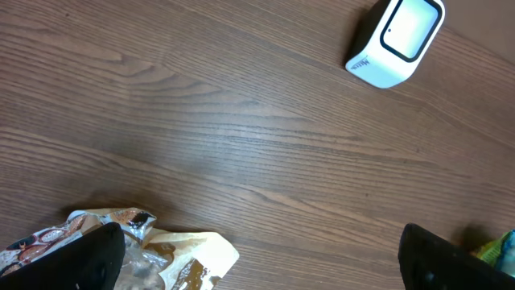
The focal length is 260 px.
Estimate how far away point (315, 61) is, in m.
0.408
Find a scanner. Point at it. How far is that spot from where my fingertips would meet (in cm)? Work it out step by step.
Where the fingertips would meet: at (256, 238), depth: about 9.5 cm
Scanner: at (396, 40), depth: about 36.8 cm
Ahead = object depth - fingertip depth = 36.8 - 9.5 = 27.3 cm
Right of the fingertips: about 19.5 cm
Down from the fingertips: about -18.3 cm
Total distance = sqrt(ahead^2 + right^2 + down^2) = sqrt(27.3^2 + 19.5^2 + (-18.3)^2) = 38.2 cm
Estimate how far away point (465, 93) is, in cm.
50.3
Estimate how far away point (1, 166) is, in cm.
29.1
